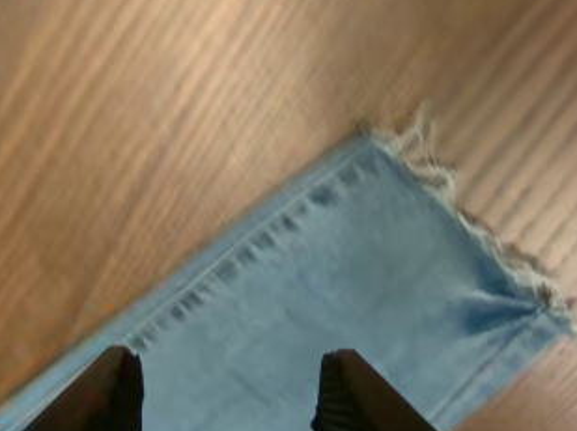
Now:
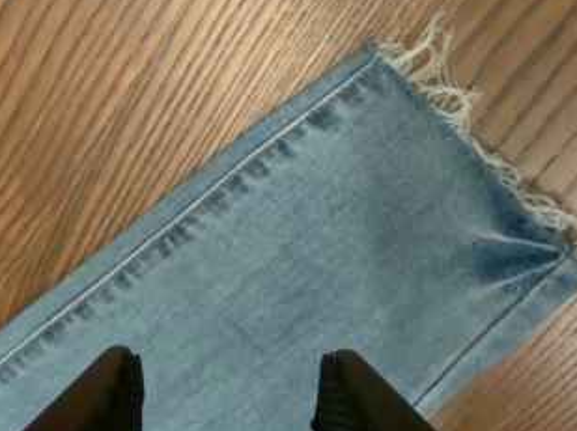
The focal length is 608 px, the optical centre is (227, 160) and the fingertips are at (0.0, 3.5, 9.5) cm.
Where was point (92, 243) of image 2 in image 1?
[106, 311]
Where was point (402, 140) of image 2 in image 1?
[394, 214]
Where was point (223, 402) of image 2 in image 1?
out of view
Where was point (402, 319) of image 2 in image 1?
[397, 370]
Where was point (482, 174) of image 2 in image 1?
[467, 242]
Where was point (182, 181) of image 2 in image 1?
[192, 253]
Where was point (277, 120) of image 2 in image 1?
[280, 197]
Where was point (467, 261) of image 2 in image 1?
[454, 317]
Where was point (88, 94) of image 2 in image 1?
[102, 173]
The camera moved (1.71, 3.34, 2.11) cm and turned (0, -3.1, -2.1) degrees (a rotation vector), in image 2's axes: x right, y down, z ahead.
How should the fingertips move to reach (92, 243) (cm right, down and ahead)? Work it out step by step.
In image 1: (106, 311)
Lens distortion: small
Without the rotation = (106, 311) rotated by (0, 3.1, 2.1) degrees = (134, 306)
Disparity in y = 306 - 243 = 63 px
Pixels from centre = 306 - 160 = 146 px
Depth = (focal length * move down - pixels from centre * move ahead) / disparity = (608 * 3.34 - 146 * 2.11) / 63 = (2030.72 - 308.06) / 63 = 1722.66 / 63 = 27.3 cm
Right of the camera = (x - centre x) * depth / focal length = (92 - 227) * 27.3 / 608 = -6.1 cm
Down from the camera = (y - centre y) * depth / focal length = (243 - 160) * 27.3 / 608 = 3.7 cm
From the fingertips = (right, down, depth) - fingertips = (-6.1, 3.7, 27.3) - (0.0, 3.5, 9.5) = (-6.1, 0.2, 17.8) cm
If I closed now, would that point be between the fingertips? no
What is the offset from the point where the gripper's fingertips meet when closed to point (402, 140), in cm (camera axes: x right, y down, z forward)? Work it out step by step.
In image 1: (394, 214)
Lens distortion: small
Without the rotation = (394, 214) rotated by (0, 3.1, 2.1) degrees = (428, 222)
Disparity in y = 222 - 140 = 82 px
Pixels from centre = 222 - 160 = 62 px
Depth = (focal length * move down - pixels from centre * move ahead) / disparity = (608 * 3.34 - 62 * 2.11) / 82 = (2030.72 - 130.82) / 82 = 1899.9 / 82 = 23.2 cm
Right of the camera = (x - centre x) * depth / focal length = (402 - 227) * 23.2 / 608 = 6.7 cm
Down from the camera = (y - centre y) * depth / focal length = (140 - 160) * 23.2 / 608 = -0.8 cm
From the fingertips = (right, down, depth) - fingertips = (6.7, -0.8, 23.2) - (0.0, 3.5, 9.5) = (6.7, -4.3, 13.7) cm
If I closed now, would that point be between the fingertips? no
